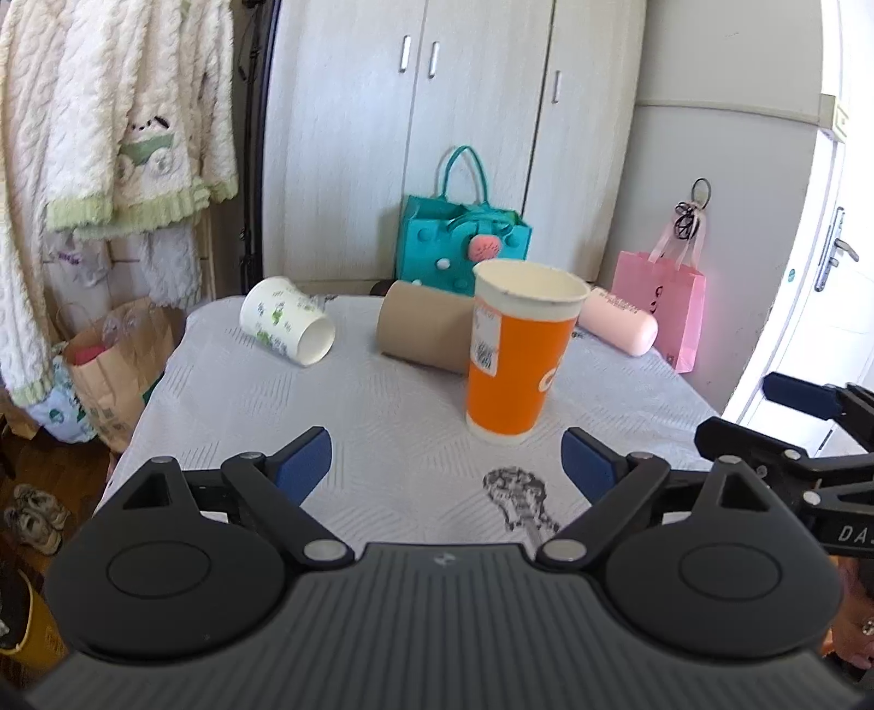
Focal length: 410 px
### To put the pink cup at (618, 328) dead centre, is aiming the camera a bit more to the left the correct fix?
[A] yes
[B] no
[B]

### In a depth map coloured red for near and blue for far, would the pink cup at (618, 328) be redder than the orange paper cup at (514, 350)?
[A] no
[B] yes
[A]

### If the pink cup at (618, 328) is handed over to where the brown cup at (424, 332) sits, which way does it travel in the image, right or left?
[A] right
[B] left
[B]

